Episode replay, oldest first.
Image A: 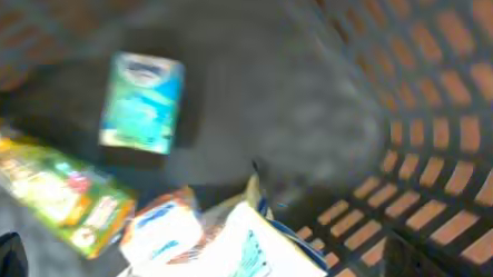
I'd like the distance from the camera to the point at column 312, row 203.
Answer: 0.336 m
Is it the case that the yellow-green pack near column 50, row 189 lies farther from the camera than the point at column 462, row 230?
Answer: Yes
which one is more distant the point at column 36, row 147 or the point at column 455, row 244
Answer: The point at column 36, row 147
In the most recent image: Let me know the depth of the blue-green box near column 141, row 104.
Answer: 0.306 m
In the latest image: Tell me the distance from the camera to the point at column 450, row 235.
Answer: 0.222 m
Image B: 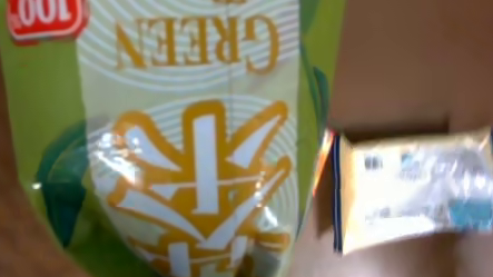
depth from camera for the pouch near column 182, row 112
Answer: 0.060 m
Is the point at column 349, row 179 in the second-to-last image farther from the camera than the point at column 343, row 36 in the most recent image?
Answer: No
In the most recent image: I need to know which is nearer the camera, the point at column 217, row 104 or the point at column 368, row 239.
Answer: The point at column 217, row 104
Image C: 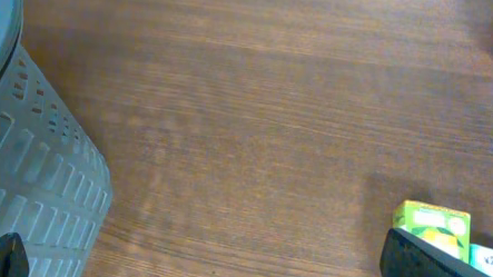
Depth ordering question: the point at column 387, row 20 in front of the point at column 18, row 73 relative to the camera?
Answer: No
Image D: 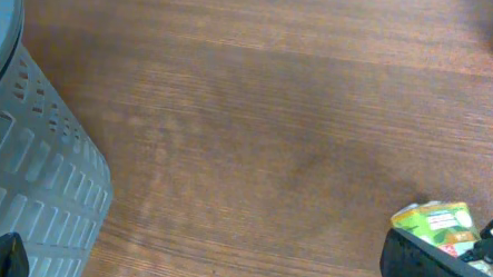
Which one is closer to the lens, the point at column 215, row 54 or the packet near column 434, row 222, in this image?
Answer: The packet near column 434, row 222
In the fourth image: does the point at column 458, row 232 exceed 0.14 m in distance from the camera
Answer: Yes
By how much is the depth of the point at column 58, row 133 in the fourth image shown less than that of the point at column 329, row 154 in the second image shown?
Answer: 0.202 m
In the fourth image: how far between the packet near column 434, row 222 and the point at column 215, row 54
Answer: 0.309 m
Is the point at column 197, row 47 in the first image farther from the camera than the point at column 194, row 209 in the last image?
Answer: No
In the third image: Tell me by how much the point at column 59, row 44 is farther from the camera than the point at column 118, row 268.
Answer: 0.112 m
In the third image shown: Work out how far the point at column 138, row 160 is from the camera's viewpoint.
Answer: 0.422 m
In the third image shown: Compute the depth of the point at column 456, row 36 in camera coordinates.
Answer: 0.473 m
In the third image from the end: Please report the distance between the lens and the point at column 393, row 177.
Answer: 0.435 m
